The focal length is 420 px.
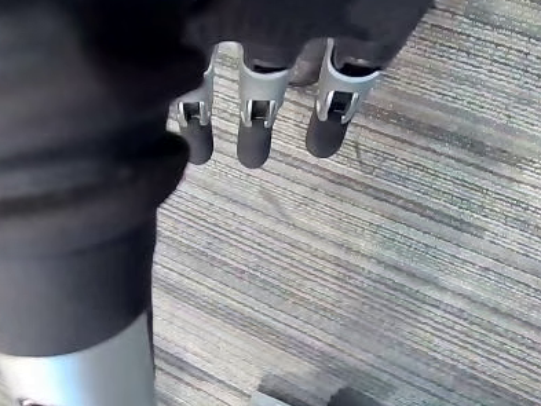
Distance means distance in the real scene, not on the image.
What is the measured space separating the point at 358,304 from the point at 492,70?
0.260 metres

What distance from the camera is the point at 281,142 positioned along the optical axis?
1.422 ft

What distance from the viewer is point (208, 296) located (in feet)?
1.723

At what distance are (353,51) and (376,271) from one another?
1.232 feet

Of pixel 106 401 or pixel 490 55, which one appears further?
pixel 490 55

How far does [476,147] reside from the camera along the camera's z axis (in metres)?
0.393

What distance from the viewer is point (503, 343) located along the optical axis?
0.449m

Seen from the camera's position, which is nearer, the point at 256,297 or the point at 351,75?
the point at 351,75

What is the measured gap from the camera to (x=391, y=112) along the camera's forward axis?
399mm

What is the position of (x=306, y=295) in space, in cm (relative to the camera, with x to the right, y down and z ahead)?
(4.1, 10.7, 48.6)

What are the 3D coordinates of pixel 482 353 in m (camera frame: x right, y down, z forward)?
(0.221, 0.158, 0.457)

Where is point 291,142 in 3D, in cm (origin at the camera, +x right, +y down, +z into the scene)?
(2.0, -6.2, 43.1)

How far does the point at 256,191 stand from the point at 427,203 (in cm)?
17.1

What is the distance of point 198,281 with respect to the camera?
1.711 ft

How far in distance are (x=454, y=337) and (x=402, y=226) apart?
0.138 meters

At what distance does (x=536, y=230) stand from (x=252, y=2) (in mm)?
419

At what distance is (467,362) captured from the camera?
18.30 inches

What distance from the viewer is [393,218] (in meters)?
0.432

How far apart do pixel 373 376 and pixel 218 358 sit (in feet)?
0.658

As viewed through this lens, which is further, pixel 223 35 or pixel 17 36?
pixel 223 35

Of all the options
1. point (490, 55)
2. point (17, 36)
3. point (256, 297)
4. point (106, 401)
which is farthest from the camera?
point (256, 297)

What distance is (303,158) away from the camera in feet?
1.425

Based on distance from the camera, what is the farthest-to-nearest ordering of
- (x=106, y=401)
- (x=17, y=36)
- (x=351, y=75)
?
1. (x=351, y=75)
2. (x=106, y=401)
3. (x=17, y=36)
